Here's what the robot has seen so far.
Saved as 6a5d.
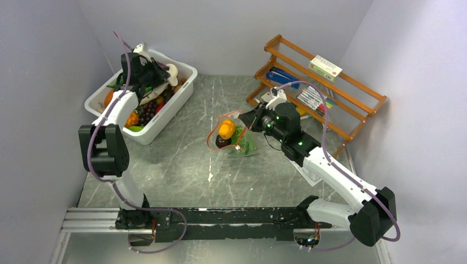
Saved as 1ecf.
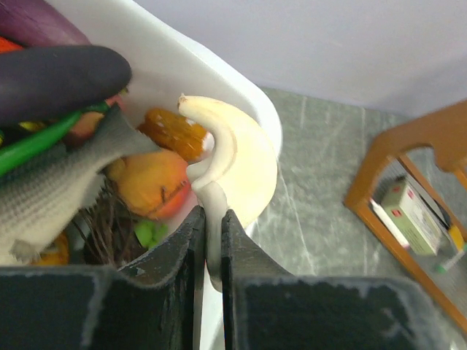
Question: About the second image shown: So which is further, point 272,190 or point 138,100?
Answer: point 138,100

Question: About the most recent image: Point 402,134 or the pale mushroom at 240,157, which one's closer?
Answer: pale mushroom at 240,157

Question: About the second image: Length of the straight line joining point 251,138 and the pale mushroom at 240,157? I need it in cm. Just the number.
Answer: 1.1

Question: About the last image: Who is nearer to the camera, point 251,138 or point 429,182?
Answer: point 251,138

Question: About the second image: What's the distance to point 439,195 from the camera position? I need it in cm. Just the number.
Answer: 66.3

